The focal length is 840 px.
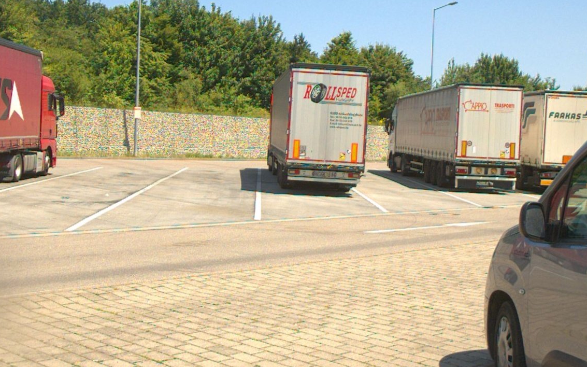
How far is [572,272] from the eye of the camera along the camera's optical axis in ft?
14.6

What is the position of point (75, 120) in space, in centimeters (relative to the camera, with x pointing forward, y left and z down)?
(4574, 1198, -332)

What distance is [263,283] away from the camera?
29.0 ft

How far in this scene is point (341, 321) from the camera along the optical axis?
280 inches

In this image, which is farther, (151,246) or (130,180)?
(130,180)

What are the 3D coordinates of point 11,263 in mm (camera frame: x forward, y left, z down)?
(10883, 3686, 996)

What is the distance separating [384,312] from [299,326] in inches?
40.9

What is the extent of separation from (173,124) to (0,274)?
41.5 meters

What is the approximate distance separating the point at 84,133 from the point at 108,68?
6271mm

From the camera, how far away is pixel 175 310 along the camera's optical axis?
7244 mm

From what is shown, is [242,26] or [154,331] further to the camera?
[242,26]

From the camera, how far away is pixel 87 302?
7.52 meters

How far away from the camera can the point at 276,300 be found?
790 centimetres

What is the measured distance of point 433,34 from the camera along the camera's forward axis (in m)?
68.9

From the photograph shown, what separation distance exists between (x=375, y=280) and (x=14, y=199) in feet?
45.4

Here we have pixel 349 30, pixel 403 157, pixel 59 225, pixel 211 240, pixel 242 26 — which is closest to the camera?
pixel 211 240

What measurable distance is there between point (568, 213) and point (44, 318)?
4264mm

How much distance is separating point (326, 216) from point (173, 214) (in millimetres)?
3820

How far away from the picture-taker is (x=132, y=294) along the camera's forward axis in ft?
26.0

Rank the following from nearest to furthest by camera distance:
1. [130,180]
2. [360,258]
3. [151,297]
[151,297] → [360,258] → [130,180]

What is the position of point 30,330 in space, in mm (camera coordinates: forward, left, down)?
(6331, 1990, 1065)

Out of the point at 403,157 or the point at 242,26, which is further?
the point at 242,26

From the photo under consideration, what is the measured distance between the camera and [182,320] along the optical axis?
690 cm
